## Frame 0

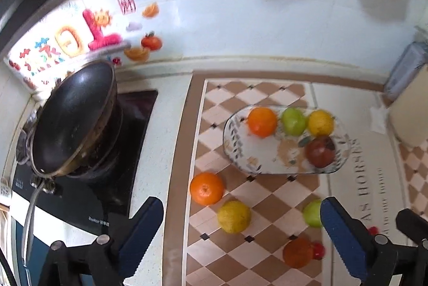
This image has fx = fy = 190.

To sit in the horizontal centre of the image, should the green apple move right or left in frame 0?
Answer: left
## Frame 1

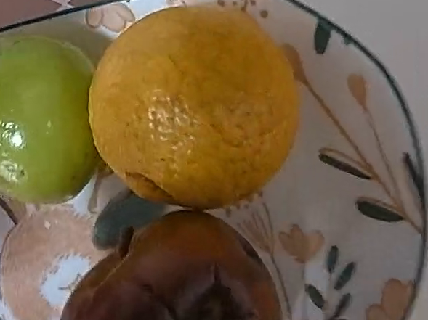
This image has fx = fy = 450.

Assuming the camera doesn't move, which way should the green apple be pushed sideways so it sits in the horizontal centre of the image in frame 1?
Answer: right
